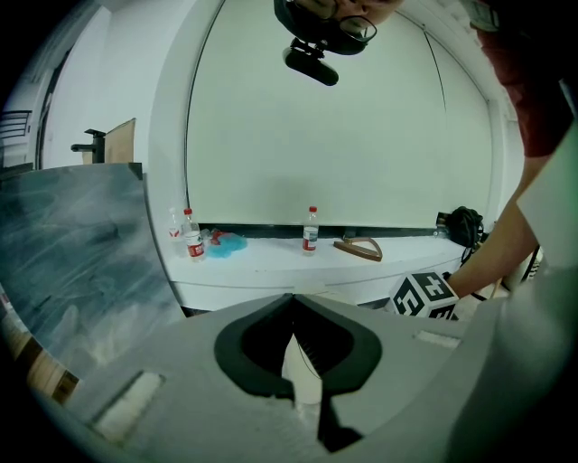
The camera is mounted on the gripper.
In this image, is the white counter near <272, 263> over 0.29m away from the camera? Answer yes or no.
Yes.
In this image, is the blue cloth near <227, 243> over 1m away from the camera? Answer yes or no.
No.
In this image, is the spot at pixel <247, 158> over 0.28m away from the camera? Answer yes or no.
Yes.
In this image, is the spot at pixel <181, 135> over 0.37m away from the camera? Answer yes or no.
Yes.
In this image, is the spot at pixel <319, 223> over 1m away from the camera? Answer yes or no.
No.
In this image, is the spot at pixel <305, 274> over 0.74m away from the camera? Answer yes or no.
No.
